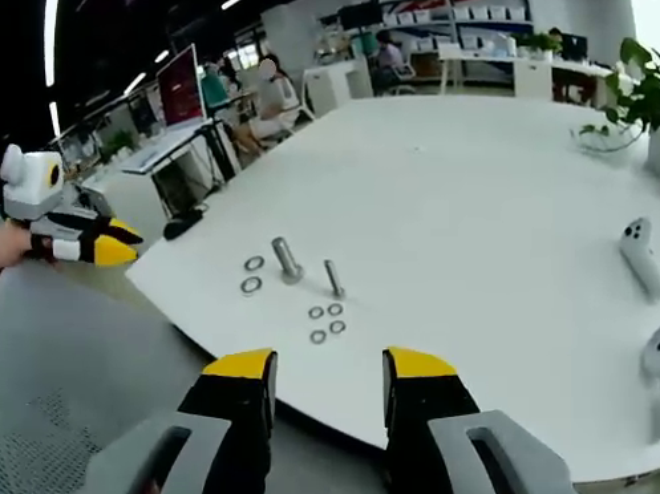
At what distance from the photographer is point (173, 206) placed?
90.24 inches

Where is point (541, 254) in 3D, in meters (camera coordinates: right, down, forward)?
(0.287, 0.015, 0.304)

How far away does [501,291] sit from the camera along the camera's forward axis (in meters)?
0.289

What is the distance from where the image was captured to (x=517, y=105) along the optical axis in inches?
29.47

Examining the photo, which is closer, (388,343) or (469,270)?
(388,343)

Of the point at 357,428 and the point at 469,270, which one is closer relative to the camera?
the point at 357,428

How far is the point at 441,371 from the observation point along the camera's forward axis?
8.7cm

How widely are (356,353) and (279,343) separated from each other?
0.094 meters

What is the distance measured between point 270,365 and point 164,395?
1.024ft

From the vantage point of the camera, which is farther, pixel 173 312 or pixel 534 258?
pixel 173 312

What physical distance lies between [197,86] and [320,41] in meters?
5.156

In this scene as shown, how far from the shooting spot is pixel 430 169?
0.537m

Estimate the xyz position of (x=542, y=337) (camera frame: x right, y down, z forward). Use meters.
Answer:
(0.227, 0.101, 0.226)

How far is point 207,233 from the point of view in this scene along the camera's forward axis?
568 millimetres

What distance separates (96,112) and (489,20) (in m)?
7.502

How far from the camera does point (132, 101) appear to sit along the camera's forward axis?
12.952 feet

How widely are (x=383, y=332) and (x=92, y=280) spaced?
3.215 m

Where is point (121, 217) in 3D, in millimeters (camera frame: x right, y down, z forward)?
(-1639, -209, 1766)

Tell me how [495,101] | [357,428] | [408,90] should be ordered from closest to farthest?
[357,428]
[495,101]
[408,90]

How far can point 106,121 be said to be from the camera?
3.754 meters

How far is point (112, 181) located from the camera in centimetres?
169.6

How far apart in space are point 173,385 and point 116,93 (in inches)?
249.39

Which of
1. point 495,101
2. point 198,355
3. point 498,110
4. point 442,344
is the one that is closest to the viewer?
point 442,344
